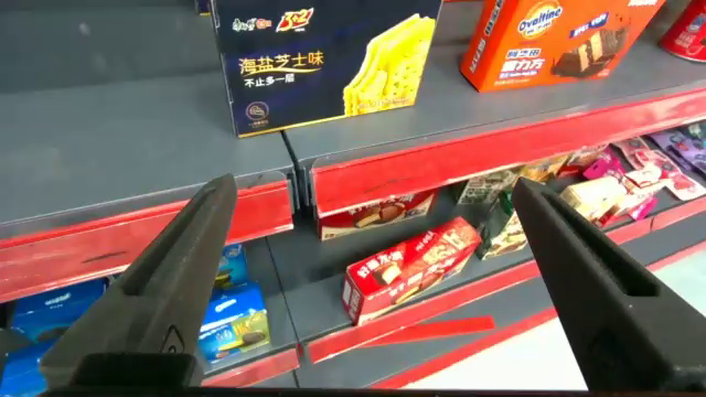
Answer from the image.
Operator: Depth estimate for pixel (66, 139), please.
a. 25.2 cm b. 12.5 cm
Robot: a
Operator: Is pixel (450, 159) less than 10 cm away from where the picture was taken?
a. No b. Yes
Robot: a
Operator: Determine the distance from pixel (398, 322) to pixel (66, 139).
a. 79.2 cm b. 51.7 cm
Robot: b
